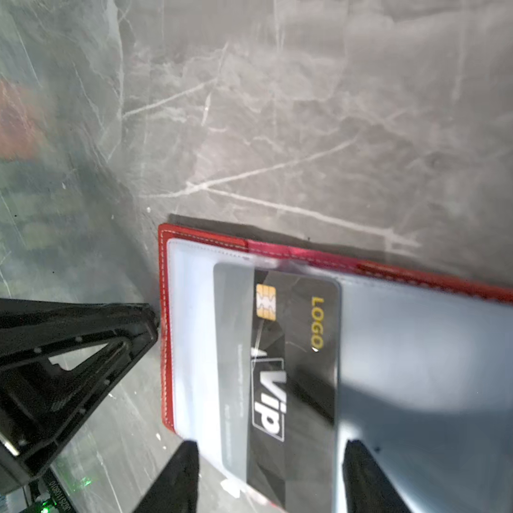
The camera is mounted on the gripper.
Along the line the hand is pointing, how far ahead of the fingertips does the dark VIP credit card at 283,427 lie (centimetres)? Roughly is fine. Something like 2 centimetres.
